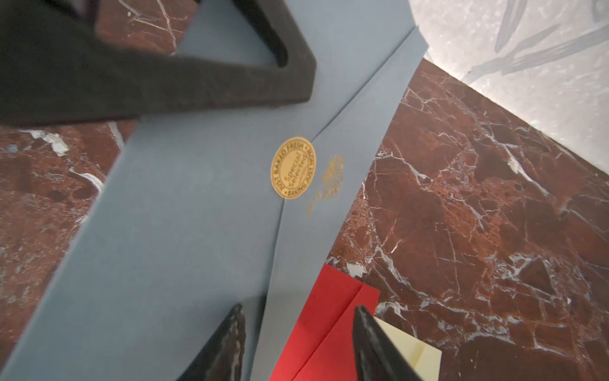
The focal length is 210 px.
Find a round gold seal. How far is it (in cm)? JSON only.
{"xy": [293, 169], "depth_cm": 9.2}
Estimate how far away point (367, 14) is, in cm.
10.0
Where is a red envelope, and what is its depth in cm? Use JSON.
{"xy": [329, 314], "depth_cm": 20.1}
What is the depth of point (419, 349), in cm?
20.1
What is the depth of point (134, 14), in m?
0.317
